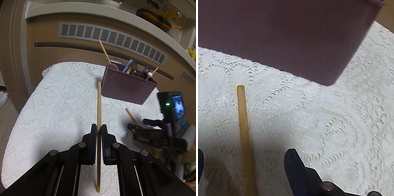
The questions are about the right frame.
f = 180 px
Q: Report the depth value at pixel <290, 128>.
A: 14.6 cm
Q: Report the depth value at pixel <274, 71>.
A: 17.6 cm
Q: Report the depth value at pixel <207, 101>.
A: 13.8 cm
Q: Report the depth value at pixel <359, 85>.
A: 20.0 cm
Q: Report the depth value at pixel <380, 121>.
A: 18.0 cm
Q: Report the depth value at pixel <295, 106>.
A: 16.0 cm
